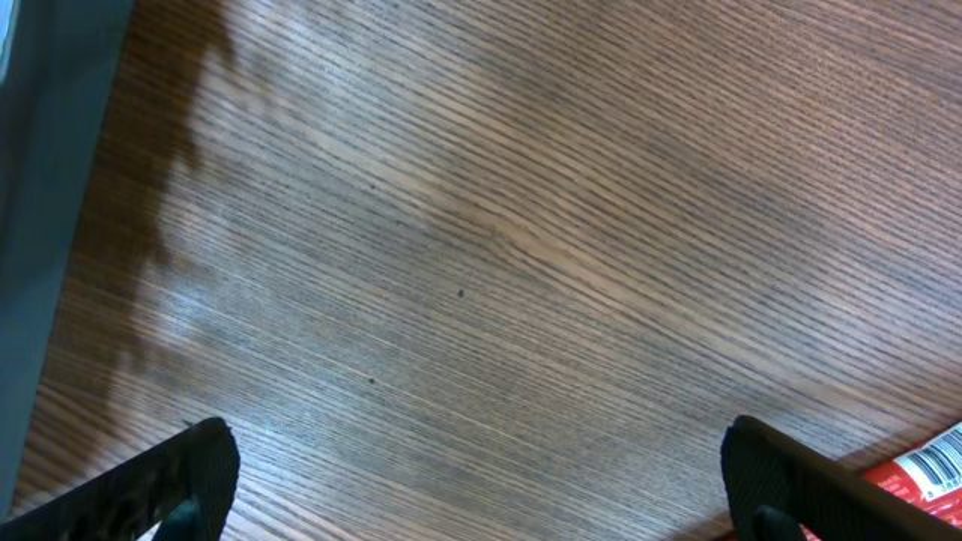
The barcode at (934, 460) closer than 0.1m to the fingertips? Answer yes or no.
No

